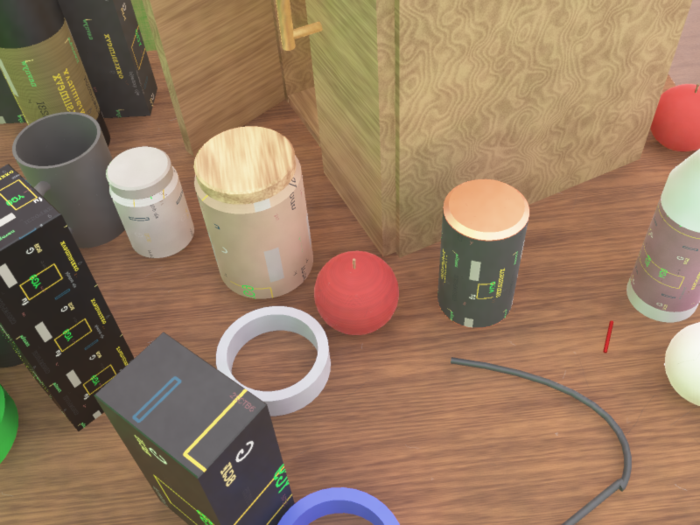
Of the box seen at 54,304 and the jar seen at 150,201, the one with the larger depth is the jar.
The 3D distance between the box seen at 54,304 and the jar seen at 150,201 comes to 0.172 metres.
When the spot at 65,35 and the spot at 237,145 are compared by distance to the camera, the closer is the spot at 237,145.
